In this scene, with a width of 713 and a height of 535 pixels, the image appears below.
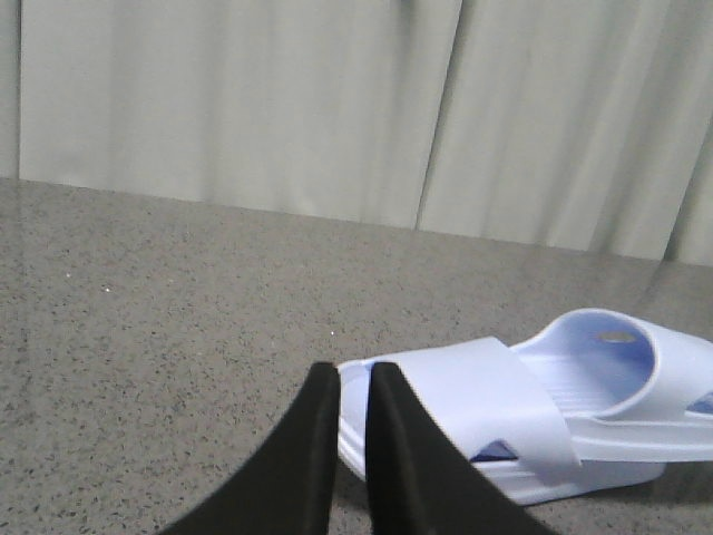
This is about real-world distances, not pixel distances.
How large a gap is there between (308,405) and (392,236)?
55.8 cm

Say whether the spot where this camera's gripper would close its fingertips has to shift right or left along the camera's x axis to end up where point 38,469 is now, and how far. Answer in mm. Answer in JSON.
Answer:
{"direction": "left", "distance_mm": 148}

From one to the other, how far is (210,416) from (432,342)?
0.195m

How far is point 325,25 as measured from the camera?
572 mm

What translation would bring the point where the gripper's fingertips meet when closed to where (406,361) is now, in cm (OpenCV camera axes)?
(2.9, 3.5, 20.7)

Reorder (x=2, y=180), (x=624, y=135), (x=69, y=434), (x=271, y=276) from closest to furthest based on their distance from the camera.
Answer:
(x=69, y=434) < (x=271, y=276) < (x=2, y=180) < (x=624, y=135)

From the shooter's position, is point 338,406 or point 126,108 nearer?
point 338,406

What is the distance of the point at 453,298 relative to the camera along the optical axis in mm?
531

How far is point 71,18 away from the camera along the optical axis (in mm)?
510

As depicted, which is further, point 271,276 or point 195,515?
point 271,276

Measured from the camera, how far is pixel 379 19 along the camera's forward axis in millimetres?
580

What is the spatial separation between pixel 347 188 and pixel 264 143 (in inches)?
4.32

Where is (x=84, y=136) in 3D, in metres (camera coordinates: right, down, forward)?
(-0.275, -0.110, 0.558)

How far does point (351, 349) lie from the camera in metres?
0.408

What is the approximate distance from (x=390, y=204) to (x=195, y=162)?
9.11 inches

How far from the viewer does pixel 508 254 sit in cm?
68.0

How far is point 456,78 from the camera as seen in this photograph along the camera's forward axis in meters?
0.624

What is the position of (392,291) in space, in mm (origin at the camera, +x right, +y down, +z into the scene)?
(33, 43, 514)

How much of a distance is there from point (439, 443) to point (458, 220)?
2.068ft

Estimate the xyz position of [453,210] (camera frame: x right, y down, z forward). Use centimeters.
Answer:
(12.2, -4.4, 69.2)

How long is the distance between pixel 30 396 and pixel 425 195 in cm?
47.8

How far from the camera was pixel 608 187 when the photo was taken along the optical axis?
74.1 centimetres

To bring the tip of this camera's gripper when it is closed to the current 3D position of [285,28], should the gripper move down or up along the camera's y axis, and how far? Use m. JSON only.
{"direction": "up", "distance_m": 0.255}

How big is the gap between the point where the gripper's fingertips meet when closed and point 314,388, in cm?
2.1

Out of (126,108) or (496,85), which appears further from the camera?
(496,85)

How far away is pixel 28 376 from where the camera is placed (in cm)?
31.3

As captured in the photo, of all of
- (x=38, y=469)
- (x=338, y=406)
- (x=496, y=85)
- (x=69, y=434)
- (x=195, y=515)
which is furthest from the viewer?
(x=496, y=85)
